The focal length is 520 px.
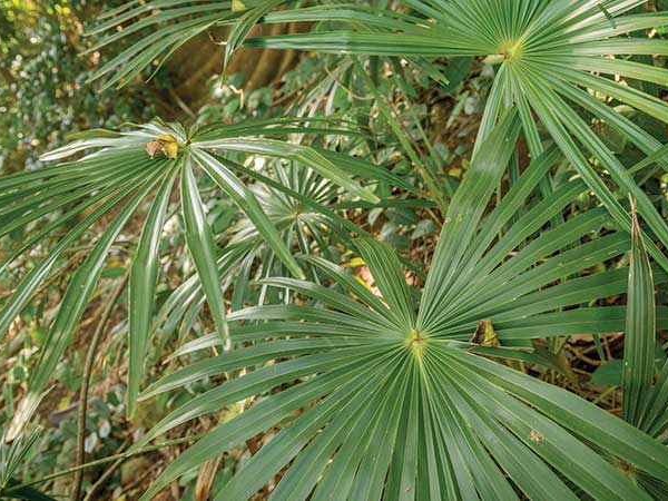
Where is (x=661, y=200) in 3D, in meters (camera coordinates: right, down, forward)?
(0.74, -0.11, 1.14)

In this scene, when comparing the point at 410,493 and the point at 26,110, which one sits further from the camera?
the point at 26,110

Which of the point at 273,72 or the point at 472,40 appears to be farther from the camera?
the point at 273,72

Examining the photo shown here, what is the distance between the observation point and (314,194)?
1201mm

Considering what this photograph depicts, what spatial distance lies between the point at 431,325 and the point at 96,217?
40 cm

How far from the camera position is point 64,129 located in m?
3.16

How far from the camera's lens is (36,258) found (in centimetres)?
188

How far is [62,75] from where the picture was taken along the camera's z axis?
3234 millimetres

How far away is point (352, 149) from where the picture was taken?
4.99ft

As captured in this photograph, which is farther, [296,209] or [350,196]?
[350,196]

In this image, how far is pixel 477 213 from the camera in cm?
60

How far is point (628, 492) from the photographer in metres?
0.40

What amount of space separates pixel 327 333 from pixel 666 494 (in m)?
0.39

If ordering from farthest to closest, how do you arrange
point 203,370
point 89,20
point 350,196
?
point 89,20
point 350,196
point 203,370

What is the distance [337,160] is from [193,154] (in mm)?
257

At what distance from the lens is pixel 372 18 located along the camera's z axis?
0.64 m

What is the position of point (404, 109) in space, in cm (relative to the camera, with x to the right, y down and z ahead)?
(25, -49, 180)

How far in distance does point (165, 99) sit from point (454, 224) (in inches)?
122

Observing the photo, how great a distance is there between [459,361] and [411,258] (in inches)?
45.5

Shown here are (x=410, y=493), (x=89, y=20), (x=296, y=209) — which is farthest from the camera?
(x=89, y=20)

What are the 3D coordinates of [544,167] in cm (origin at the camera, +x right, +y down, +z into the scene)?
(25, -10, 61)

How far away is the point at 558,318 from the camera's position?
1.78 ft

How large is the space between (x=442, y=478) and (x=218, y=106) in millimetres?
2231
